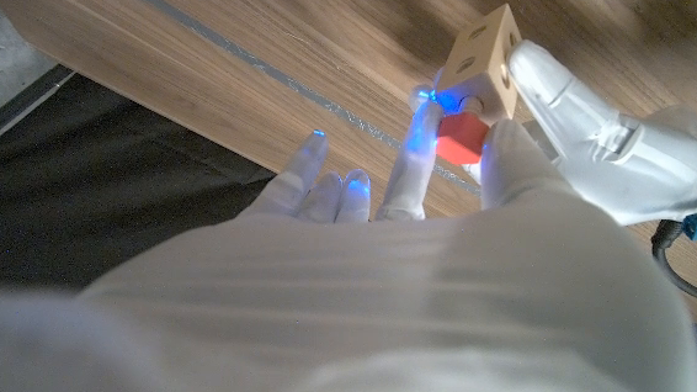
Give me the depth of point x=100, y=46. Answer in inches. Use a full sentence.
The depth of point x=100, y=46 is 17.1 in.
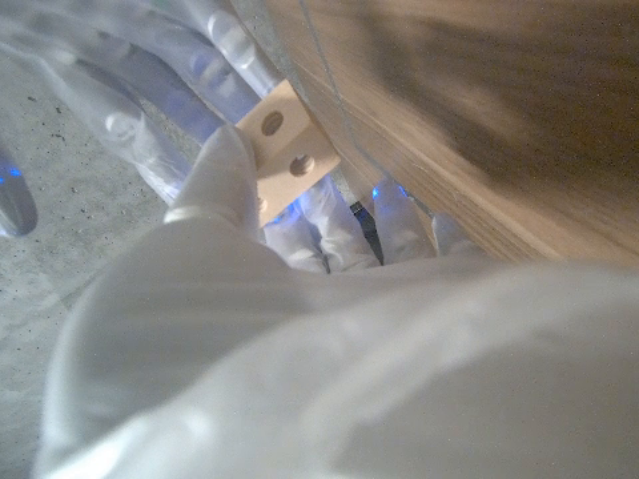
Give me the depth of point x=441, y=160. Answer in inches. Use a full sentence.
The depth of point x=441, y=160 is 9.7 in.
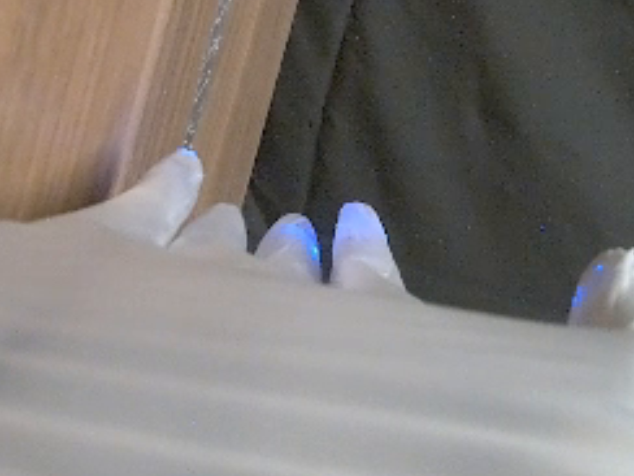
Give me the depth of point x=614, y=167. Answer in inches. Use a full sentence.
The depth of point x=614, y=167 is 21.7 in.
